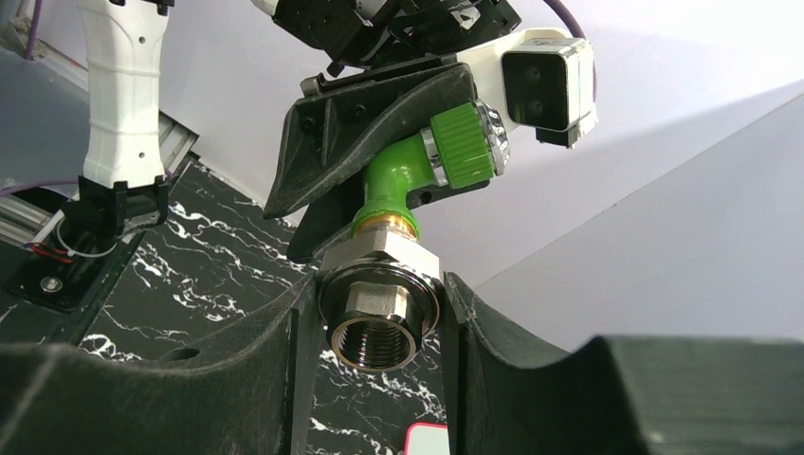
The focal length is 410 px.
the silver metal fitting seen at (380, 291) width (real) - 37 mm
